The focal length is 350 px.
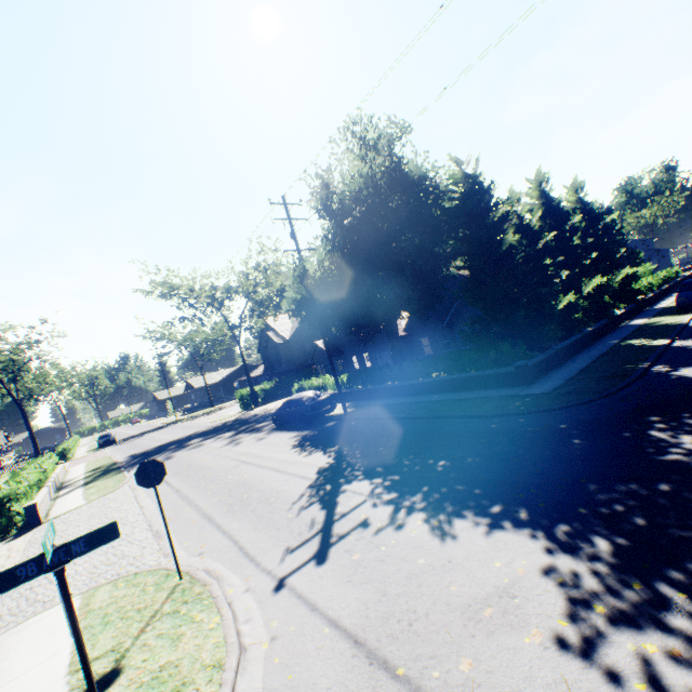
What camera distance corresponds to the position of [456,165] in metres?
16.6

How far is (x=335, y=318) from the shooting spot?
66.1 ft

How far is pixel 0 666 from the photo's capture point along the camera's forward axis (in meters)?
5.49

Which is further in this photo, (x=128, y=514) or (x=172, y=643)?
(x=128, y=514)

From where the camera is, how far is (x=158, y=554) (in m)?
8.12

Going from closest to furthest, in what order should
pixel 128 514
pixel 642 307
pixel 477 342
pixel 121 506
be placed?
1. pixel 128 514
2. pixel 121 506
3. pixel 477 342
4. pixel 642 307

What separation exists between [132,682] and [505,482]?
649 centimetres

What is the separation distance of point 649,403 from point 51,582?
49.4 feet

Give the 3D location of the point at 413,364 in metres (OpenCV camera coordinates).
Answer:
(3.60, 1.01, 18.42)

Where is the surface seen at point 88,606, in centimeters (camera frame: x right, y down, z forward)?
(-488, 492, 655)

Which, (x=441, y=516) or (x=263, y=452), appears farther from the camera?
(x=263, y=452)

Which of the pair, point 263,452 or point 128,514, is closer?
point 128,514

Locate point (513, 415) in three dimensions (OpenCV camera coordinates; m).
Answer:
(5.13, 2.14, 10.62)

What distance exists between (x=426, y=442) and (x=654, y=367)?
8.14 meters

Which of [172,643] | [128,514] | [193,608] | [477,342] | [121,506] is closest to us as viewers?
[172,643]

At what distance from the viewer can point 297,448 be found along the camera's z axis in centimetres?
1445

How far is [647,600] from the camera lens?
141 inches

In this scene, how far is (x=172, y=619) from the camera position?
5.43 metres

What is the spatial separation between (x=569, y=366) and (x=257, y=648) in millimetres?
14957

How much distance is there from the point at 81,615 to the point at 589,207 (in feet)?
111

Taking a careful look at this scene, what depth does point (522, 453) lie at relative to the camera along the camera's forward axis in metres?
7.82

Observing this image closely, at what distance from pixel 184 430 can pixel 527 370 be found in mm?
33594

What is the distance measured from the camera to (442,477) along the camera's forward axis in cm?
780
